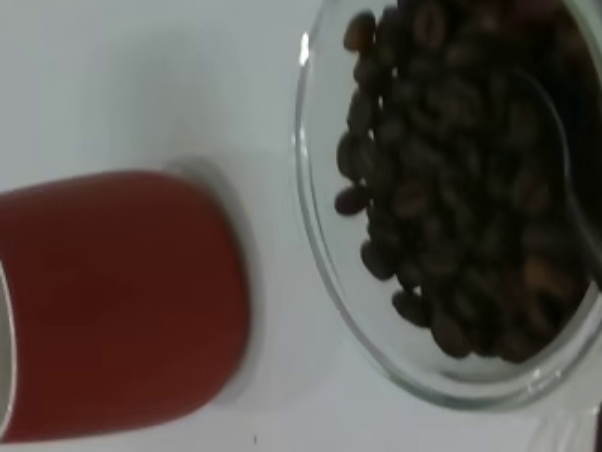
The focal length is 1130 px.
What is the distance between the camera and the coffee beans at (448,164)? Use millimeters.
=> 216
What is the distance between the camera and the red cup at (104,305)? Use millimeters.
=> 367
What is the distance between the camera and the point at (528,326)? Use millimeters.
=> 205
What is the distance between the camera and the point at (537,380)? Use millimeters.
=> 203
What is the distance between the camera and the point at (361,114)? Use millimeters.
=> 237
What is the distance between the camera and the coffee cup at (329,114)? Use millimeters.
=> 250
